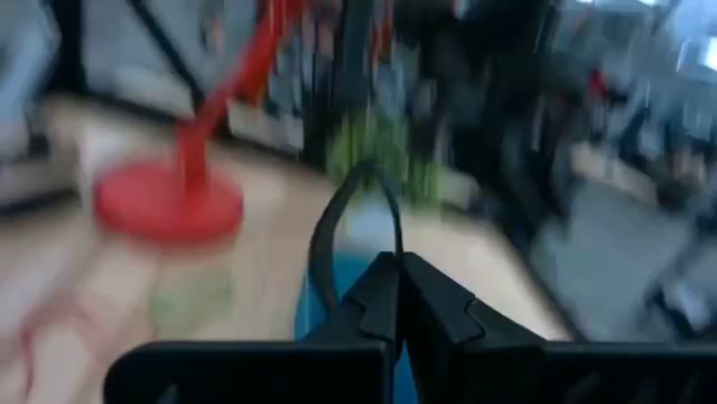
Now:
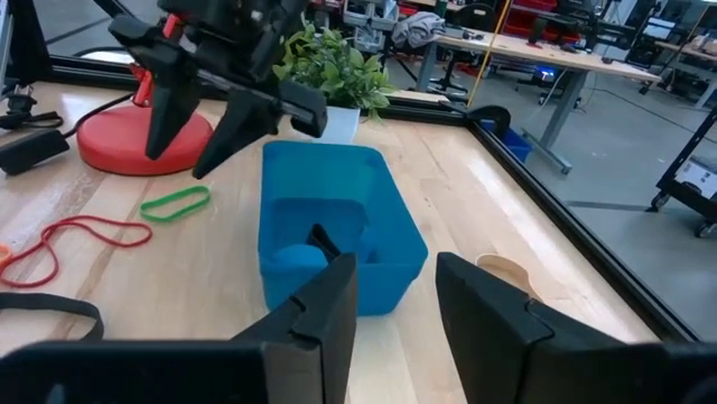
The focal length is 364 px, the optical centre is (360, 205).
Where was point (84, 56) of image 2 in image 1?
[122, 77]
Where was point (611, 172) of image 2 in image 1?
[598, 273]
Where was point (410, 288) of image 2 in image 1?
out of view
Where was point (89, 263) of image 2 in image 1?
[74, 373]
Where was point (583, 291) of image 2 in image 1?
out of view
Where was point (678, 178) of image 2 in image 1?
[664, 296]
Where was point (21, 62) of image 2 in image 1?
[55, 77]
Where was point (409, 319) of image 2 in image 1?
out of view
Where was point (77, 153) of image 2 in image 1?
[90, 200]
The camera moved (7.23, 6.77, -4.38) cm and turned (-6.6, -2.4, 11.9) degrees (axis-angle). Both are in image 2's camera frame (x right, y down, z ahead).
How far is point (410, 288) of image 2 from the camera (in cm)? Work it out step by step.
In image 1: out of view, so can't triangulate
Estimated depth ≈ 33.6 cm
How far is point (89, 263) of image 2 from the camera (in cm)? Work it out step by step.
In image 1: (74, 373)
Lens distortion: small
Corrected for the turn = (74, 373) rotated by (6.6, 2.4, -11.9) degrees = (144, 369)
Disparity in y = 369 − 263 = 106 px
Pixels from centre = 369 − 205 = 164 px
Depth = (focal length × move down − pixels from centre × move ahead) / disparity = (364 × 6.77 − 164 × (-4.38)) / 106 = (2464.28 − (-718.32)) / 106 = 3182.6 / 106 = 30.0 cm
